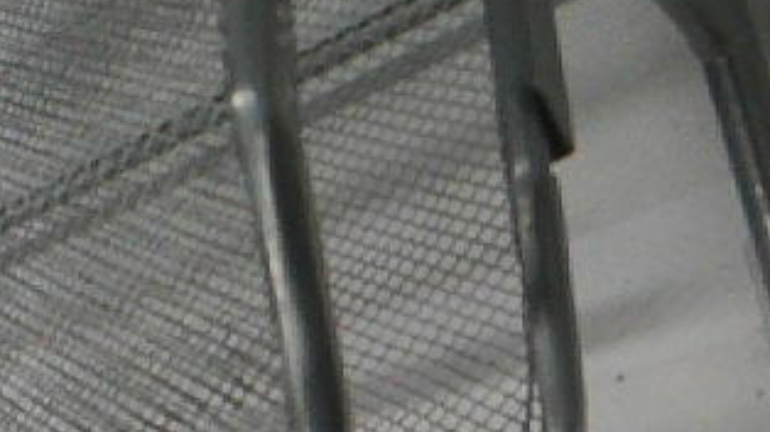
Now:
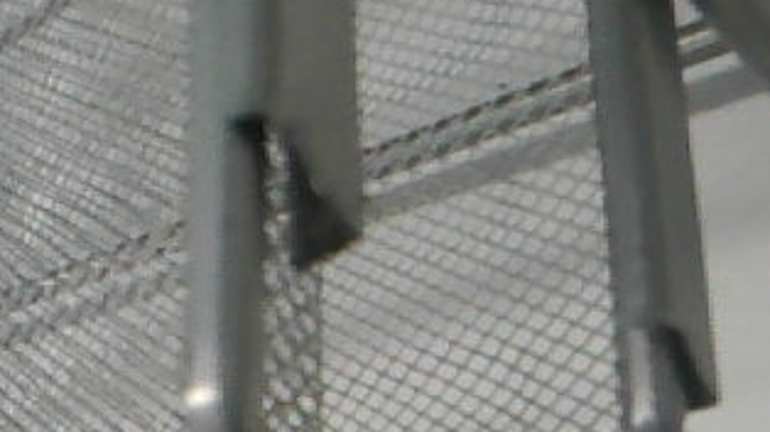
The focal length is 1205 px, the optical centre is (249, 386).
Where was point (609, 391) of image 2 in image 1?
[506, 234]
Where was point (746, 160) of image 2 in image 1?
[604, 37]
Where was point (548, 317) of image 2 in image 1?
[453, 183]
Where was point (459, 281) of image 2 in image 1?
[379, 164]
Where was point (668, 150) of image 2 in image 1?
out of view
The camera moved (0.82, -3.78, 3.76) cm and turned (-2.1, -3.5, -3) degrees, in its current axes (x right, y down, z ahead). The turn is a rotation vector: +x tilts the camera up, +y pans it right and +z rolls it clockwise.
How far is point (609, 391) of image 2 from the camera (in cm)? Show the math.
Same point in image 1: (506, 234)
Lens distortion: small
Without the rotation = (506, 234) rotated by (2.1, 3.5, 3) degrees = (595, 202)
Disparity in y = 202 − 391 = -189 px
Pixels from centre = 202 − 386 = -184 px
Depth = (focal length × move down − pixels from centre × move ahead) / disparity = (1205 × (-3.78) − (-184) × 3.76) / (-189) = (-4554.9 − (-691.84)) / (-189) = -3863.06 / (-189) = 20.4 cm
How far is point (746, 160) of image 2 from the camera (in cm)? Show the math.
Same point in image 1: (604, 37)
Lens distortion: small
Without the rotation = (604, 37) rotated by (2.1, 3.5, 3) degrees = (710, 2)
Disparity in y = 2 − 160 = -158 px
Pixels from centre = 2 − 386 = -384 px
Depth = (focal length × move down − pixels from centre × move ahead) / disparity = (1205 × (-3.78) − (-384) × 3.76) / (-158) = (-4554.9 − (-1443.84)) / (-158) = -3111.06 / (-158) = 19.7 cm
